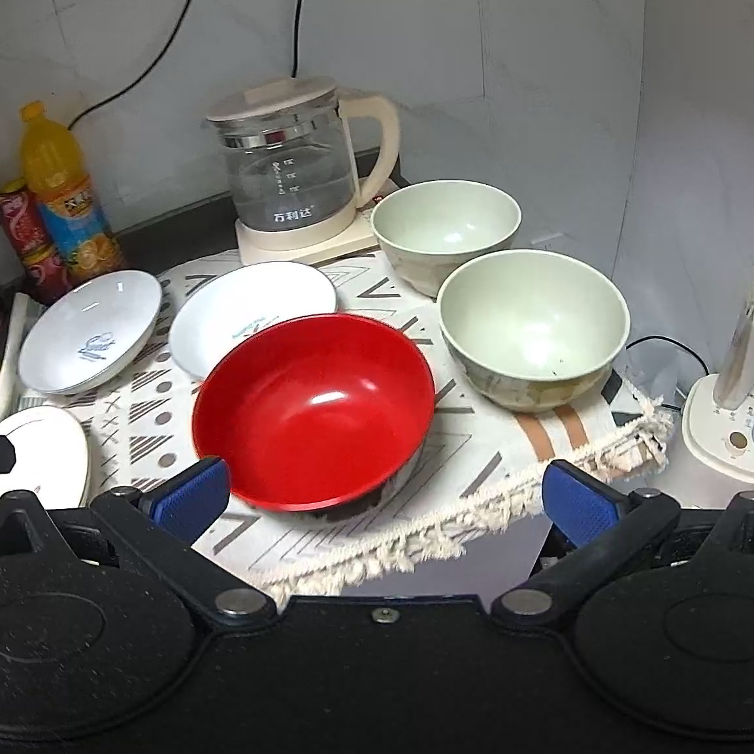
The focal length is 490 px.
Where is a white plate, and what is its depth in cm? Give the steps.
Position in the image: (245, 300)
Edge pixels: (170, 349), (320, 271)
Apparent size = sqrt((320 - 170)^2 + (349 - 271)^2) = 169 px
Real size: about 17.5 cm
Depth = focal length * real size / apparent size = 490 * 17.5 / 169 = 50.7 cm
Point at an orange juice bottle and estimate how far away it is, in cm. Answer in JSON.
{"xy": [53, 162], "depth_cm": 46.0}
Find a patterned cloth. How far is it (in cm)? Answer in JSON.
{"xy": [474, 477], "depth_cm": 35.8}
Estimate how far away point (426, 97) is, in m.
0.691
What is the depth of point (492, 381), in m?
0.339
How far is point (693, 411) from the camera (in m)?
0.658
